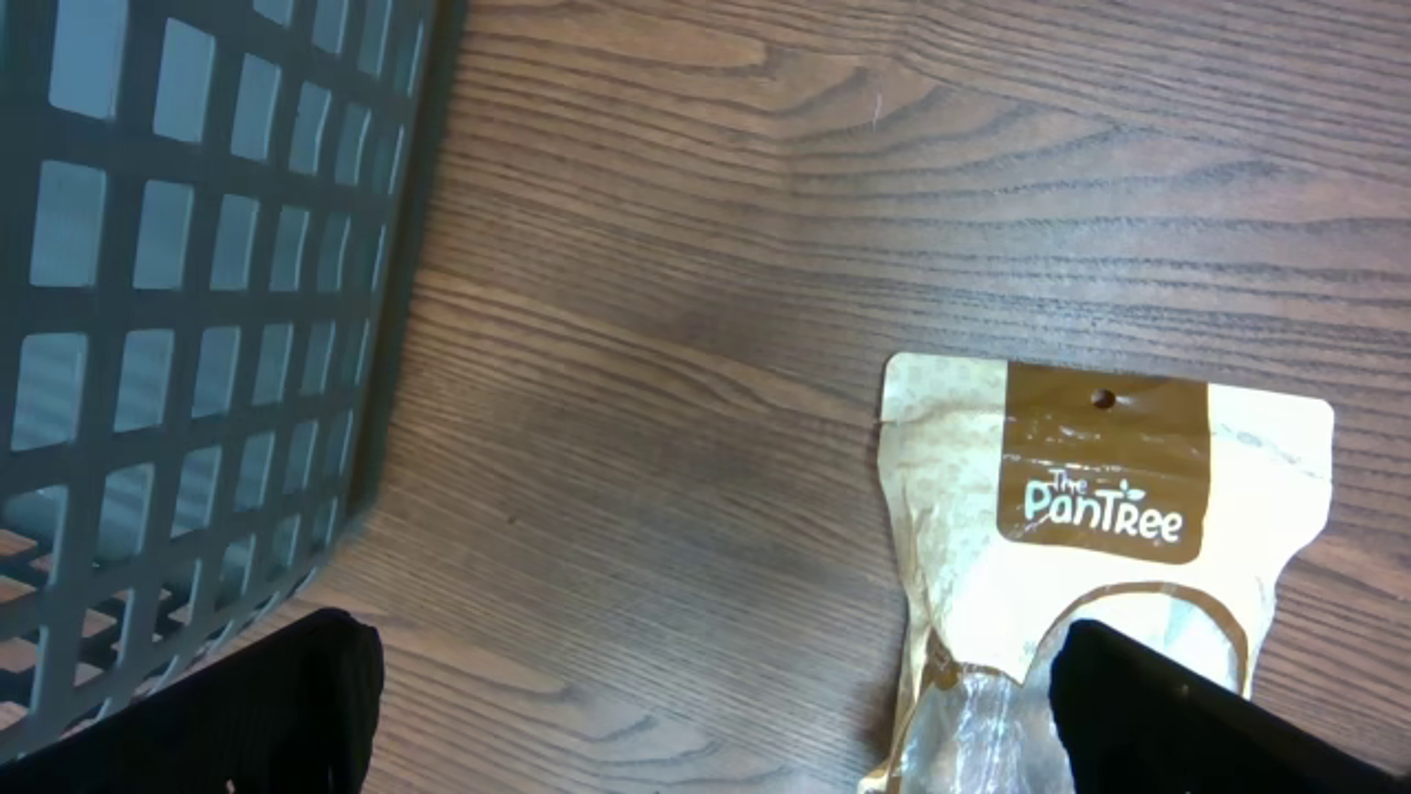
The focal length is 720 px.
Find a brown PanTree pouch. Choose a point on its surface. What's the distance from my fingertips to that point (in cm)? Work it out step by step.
Where the fingertips would meet: at (702, 652), depth: about 9.5 cm
Brown PanTree pouch: at (1110, 497), depth: about 24.6 cm
Forward = object depth - fingertip depth = 24.6 - 9.5 = 15.1 cm
Right of the fingertips: about 13.9 cm
Down from the fingertips: about 0.0 cm
Total distance = sqrt(forward^2 + right^2 + down^2) = sqrt(15.1^2 + 13.9^2 + 0.0^2) = 20.5 cm
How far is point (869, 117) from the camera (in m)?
0.273
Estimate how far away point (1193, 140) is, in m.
0.252
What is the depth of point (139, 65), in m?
0.153
